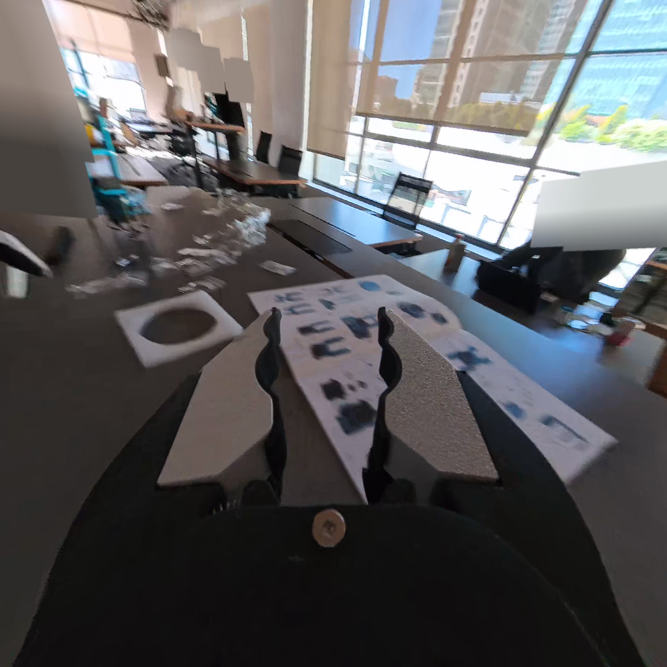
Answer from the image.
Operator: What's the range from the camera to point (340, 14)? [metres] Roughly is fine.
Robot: 3.7
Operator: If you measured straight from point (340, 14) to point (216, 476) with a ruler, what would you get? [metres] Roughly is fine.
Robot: 5.6
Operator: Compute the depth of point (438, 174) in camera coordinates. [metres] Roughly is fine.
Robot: 3.5
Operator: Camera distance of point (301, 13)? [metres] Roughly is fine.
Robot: 4.0
